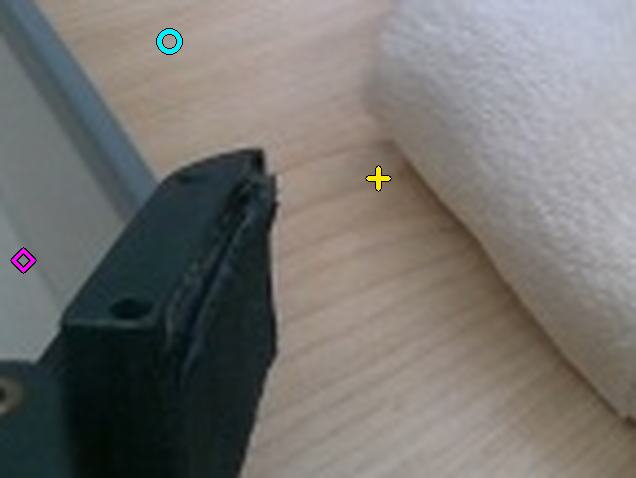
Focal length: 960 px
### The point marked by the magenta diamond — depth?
Estimated at 23.3 cm.

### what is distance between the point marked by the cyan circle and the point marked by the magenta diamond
Around 8.6 cm, point to point.

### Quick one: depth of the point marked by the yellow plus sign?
That's 25.4 cm.

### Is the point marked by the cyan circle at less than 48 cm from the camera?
yes

